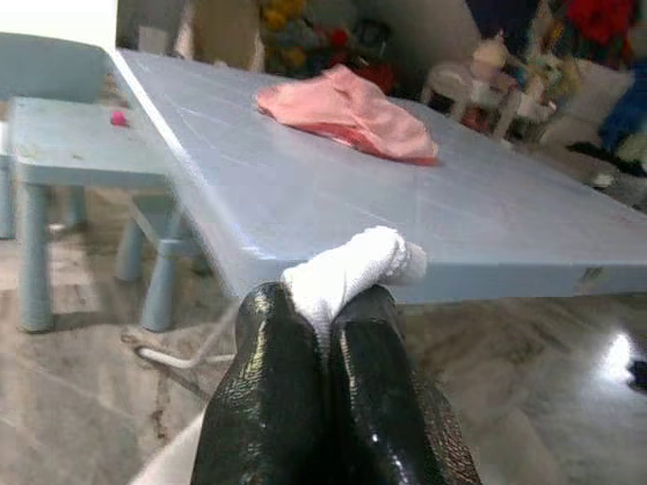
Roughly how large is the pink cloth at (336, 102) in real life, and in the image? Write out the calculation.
Physical size ≈ 22.7 cm
Edge pixels: (283, 84), (428, 134)
Size in pixels = √((428 − 283)² + (134 − 84)²) = 153 px
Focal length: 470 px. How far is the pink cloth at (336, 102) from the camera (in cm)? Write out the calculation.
Depth = focal length × physical size ÷ size in pixels = 470 × 22.7 ÷ 153 = 69.7 cm
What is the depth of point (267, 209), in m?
0.396
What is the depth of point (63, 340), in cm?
122.8
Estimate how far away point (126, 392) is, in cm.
113.8
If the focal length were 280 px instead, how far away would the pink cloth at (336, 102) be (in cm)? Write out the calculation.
Depth = focal length × physical size ÷ size in pixels = 280 × 22.7 ÷ 153 = 41.5 cm
